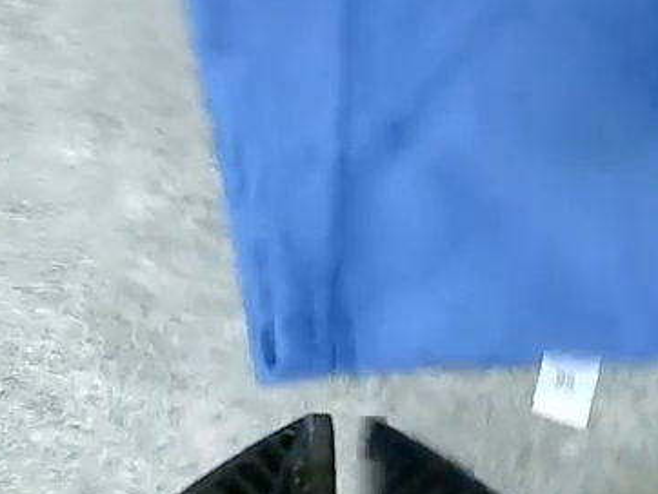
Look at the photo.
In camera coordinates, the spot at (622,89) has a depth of 0.193m.
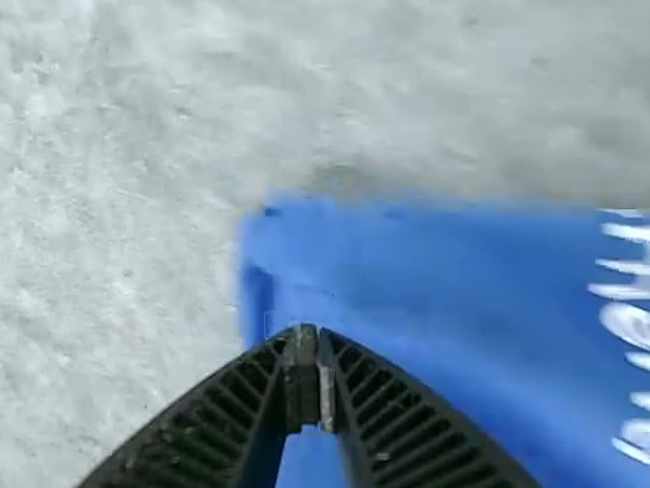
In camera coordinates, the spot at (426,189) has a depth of 0.156m.
